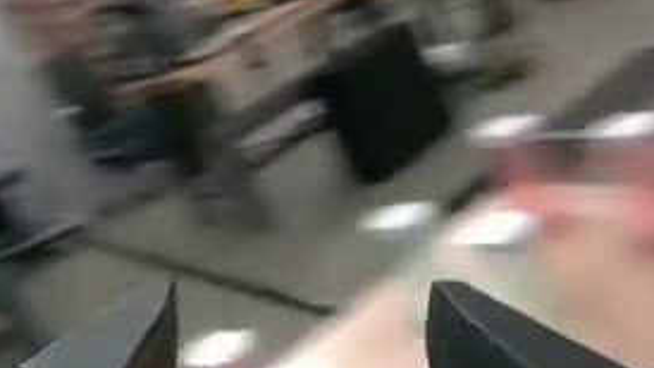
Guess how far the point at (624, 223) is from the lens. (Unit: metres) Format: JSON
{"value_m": 0.416}
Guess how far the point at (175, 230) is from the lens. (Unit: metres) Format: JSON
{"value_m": 4.049}
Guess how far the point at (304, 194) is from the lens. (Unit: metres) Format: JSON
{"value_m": 3.923}
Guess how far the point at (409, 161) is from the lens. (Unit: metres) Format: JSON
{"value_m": 3.546}
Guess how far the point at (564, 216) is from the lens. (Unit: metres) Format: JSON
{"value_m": 0.446}
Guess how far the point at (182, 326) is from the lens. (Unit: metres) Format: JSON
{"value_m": 3.025}
